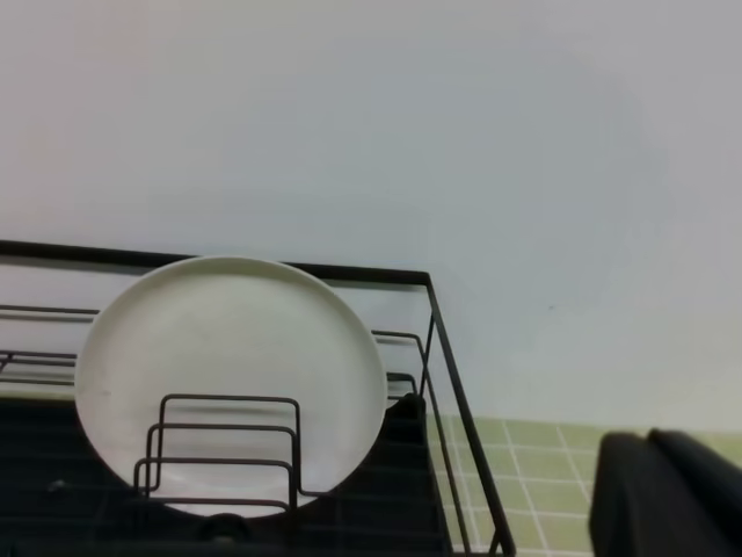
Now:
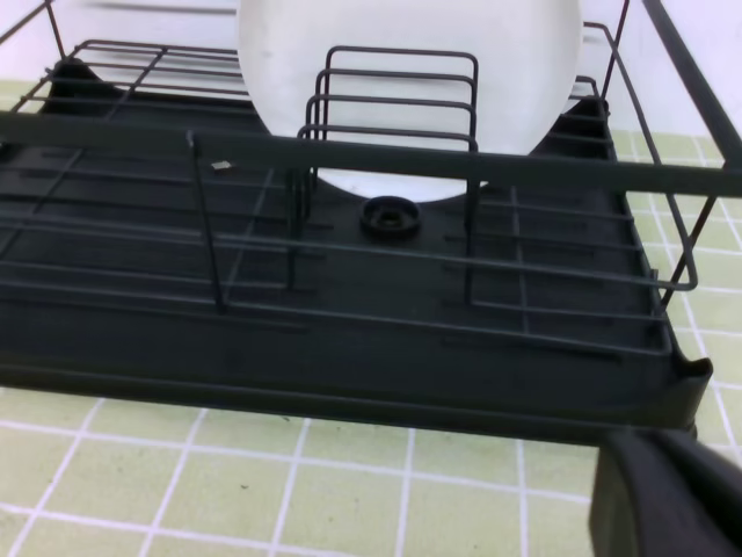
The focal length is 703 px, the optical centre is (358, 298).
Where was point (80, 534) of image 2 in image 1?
out of view
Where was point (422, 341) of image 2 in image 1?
out of view
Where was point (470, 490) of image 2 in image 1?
out of view
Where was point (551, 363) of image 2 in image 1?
out of view
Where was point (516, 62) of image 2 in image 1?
[336, 395]
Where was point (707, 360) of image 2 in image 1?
out of view
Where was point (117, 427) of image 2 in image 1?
out of view
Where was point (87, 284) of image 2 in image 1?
out of view
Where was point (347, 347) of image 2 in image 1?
out of view
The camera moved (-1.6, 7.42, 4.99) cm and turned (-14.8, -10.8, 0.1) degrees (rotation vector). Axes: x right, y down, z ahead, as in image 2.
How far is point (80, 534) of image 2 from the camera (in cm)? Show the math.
Match in image 1: out of view, so can't triangulate
Depth ~ 28.5 cm
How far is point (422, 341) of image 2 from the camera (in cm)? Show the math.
Match in image 1: out of view, so can't triangulate
Depth ~ 36.6 cm
